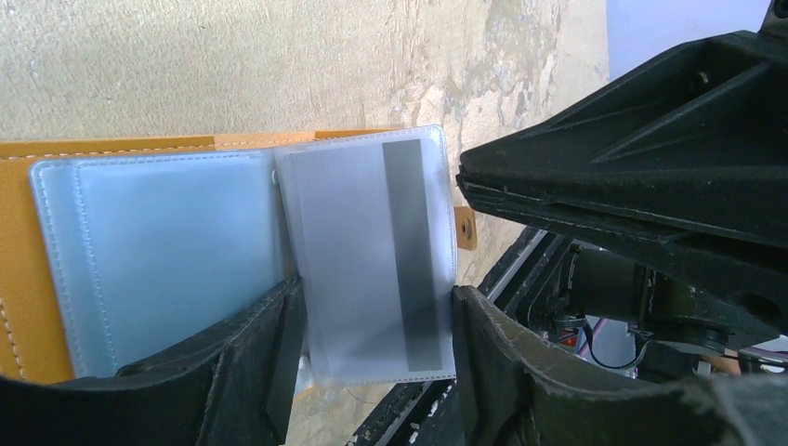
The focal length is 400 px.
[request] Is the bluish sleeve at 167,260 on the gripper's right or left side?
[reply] left
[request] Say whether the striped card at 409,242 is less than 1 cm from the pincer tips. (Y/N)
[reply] N
